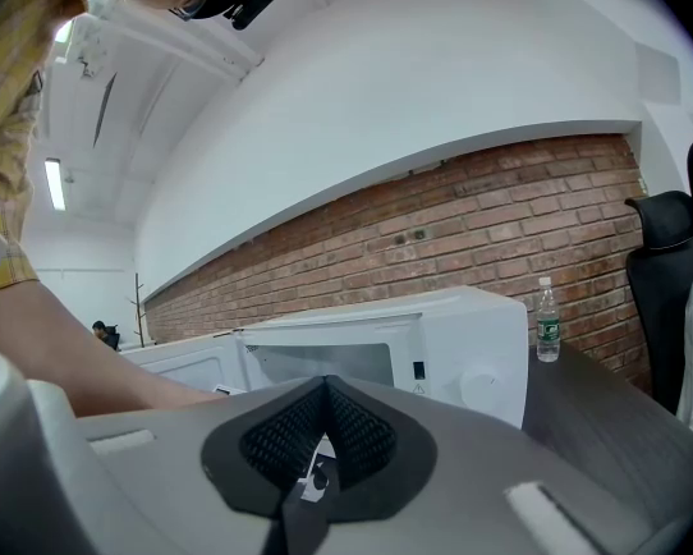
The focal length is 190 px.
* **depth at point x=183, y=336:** 61.1 in.
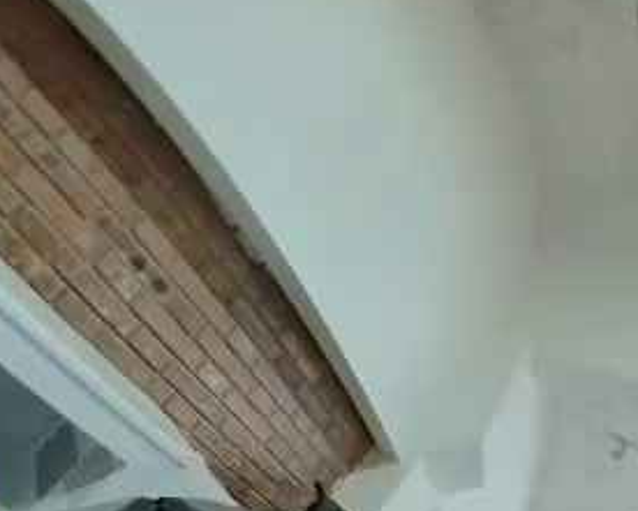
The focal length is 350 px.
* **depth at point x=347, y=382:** 41.4 in.
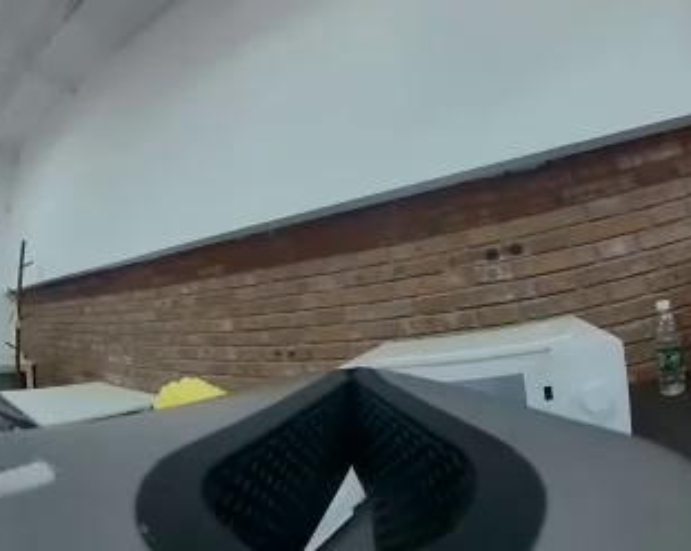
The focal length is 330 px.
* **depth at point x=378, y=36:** 37.4 in.
